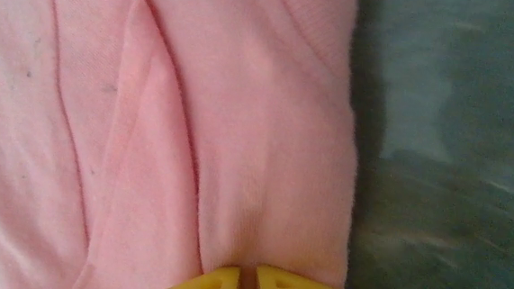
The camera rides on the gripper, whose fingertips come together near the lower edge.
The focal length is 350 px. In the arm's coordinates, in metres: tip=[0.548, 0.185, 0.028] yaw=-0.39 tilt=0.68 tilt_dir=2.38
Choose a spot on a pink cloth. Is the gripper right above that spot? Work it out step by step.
Pink cloth: pixel (155, 120)
Where the gripper would land: (251, 280)
Gap right in the image ≈ -0.028 m
Gap up in the image ≈ 0.042 m
Image right, in the arm's axes = (cos(yaw), sin(yaw)) = (cos(-0.39), sin(-0.39)) = (0.925, -0.380)
Image up, in the arm's axes = (-sin(yaw), cos(yaw)) = (0.380, 0.925)
Move = gap right × image right + gap up × image up = -0.028 × (0.925, -0.380) + 0.042 × (0.380, 0.925) = (-0.010, 0.049) m
Target = tip + move = (0.548, 0.185) + (-0.010, 0.049) = (0.538, 0.234) m
Length of the move = √((-0.010)² + 0.049²) = 0.050 m
Lined up (within 0.02 m)? 0.050 ≥ 0.02, so no
